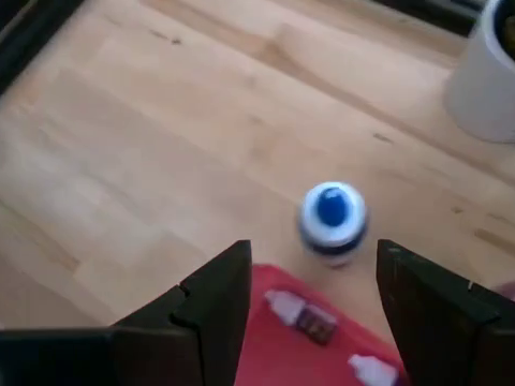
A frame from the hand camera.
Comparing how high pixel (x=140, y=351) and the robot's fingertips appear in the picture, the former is lower.
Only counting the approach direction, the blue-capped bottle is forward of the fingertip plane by 3.8 cm.
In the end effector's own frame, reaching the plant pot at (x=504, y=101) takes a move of 11.8 cm to the right, 3.6 cm up and 11.4 cm forward.
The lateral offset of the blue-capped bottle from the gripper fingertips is 0.9 cm to the right.
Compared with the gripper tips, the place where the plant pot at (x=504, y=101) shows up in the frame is higher.
